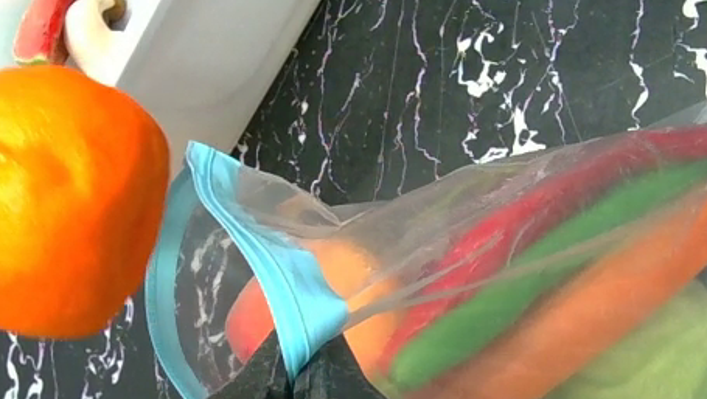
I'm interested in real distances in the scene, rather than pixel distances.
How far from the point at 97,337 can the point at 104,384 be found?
0.042m

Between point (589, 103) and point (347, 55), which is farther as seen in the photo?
point (347, 55)

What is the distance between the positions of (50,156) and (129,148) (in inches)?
0.72

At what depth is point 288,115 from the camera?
49.9cm

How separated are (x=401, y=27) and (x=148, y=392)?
1.128 ft

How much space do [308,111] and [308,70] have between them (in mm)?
30

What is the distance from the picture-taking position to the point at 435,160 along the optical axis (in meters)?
0.427

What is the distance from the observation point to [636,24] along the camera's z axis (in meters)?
0.375

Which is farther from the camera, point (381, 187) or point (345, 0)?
point (345, 0)

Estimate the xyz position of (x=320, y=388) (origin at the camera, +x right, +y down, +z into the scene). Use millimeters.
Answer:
(-5, 31, 106)

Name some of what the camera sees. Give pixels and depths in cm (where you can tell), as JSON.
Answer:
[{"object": "zip-top bag", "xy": [625, 238]}, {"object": "blue-teal zipper", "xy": [274, 270]}, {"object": "carrot", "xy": [609, 309]}, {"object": "long red pepper", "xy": [595, 183]}, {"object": "green cabbage", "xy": [679, 379], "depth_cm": 29.3}]

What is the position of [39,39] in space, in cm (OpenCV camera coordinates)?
(-25.3, -12.8, 54.7)

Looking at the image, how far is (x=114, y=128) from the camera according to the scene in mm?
165

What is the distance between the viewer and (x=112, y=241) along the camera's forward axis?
6.42 inches

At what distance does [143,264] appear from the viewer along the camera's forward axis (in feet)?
0.590

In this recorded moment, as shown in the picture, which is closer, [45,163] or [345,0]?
[45,163]

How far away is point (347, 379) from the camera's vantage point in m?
0.113

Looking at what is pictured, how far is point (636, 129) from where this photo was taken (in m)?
0.364
